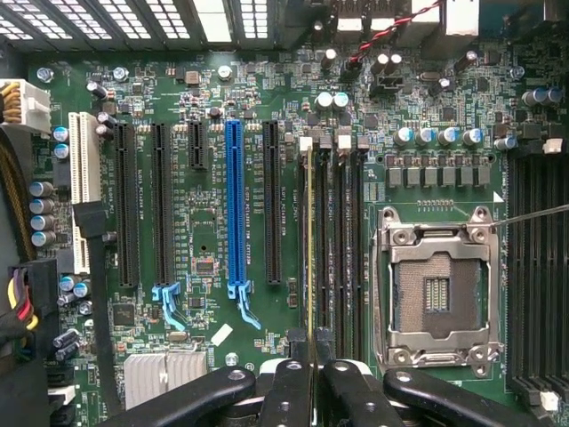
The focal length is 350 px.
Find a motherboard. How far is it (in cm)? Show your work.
Position in the image: (283, 191)
Edges: (32, 241), (506, 227)
Size in pixels = √((506 - 32)² + (241 - 227)²) = 474 px
Real size ≈ 27.3 cm
Depth = focal length × real size / size in pixels = 350 × 27.3 / 474 = 20.2 cm
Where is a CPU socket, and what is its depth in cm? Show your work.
Position in the image: (436, 289)
Edges: (436, 225), (437, 366)
Size in pixels = √((437 - 436)² + (366 - 225)²) = 141 px
Real size ≈ 8.4 cm
Depth = focal length × real size / size in pixels = 350 × 8.4 / 141 = 20.9 cm
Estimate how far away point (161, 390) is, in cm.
19.4
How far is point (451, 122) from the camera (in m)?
0.21
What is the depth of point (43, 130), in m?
0.19
